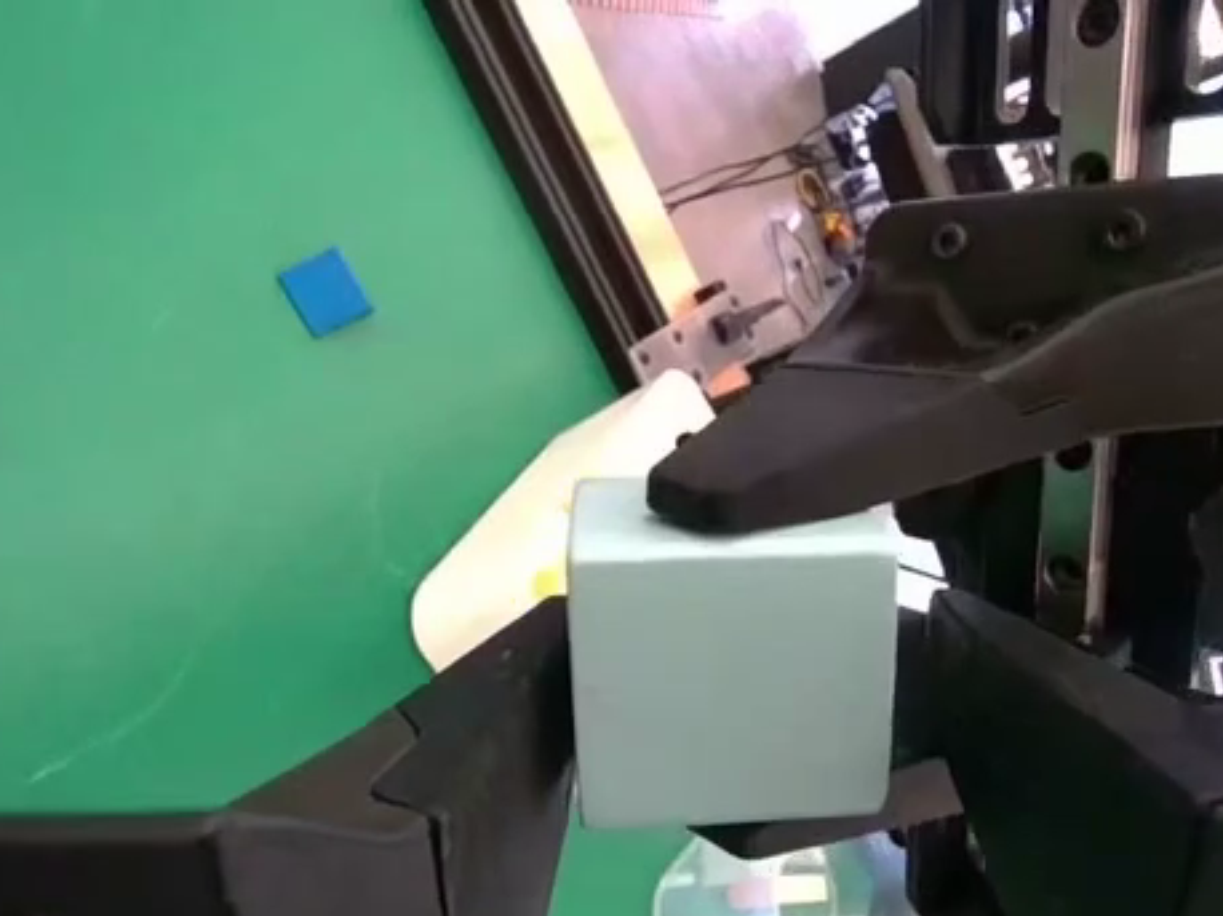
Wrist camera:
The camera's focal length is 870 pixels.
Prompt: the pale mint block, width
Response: 1.3 inches

